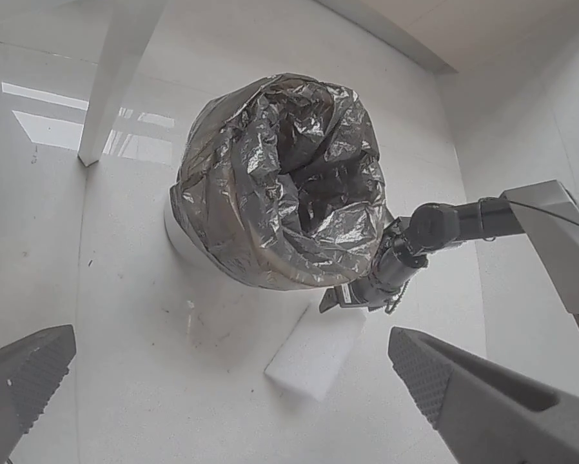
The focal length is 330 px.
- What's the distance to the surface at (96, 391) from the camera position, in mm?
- about 382 millimeters
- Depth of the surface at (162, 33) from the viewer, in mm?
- about 535 millimeters
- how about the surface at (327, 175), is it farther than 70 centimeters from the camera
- no
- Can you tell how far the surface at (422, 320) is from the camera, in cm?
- about 88.3 centimeters
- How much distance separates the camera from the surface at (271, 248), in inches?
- about 11.6 inches
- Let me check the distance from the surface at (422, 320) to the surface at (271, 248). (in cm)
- about 73.1 centimeters
